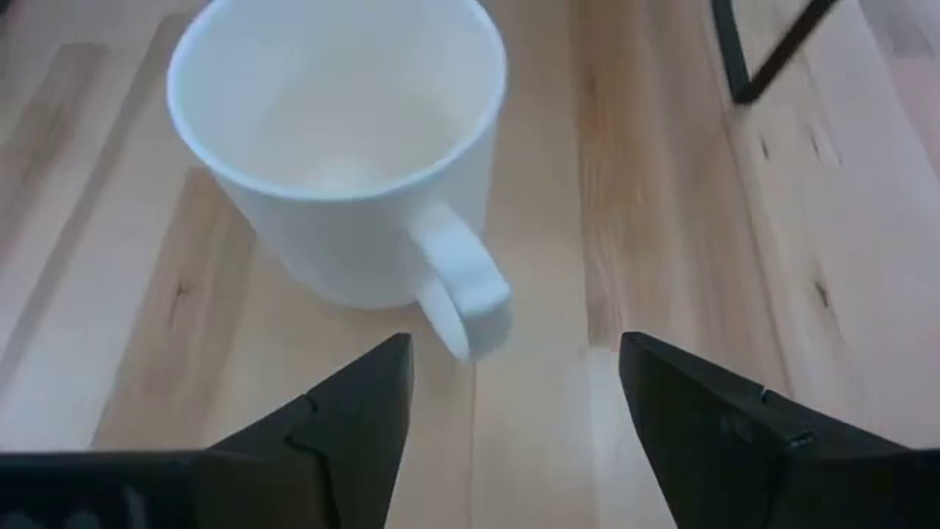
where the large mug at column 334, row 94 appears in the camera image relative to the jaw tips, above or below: above
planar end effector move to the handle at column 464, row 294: 0.5 in to the left / 0.3 in up
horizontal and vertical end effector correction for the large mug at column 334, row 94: 2.3 in to the left / 2.1 in up
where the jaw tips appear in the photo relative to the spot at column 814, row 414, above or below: above
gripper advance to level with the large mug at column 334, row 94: 3.2 in
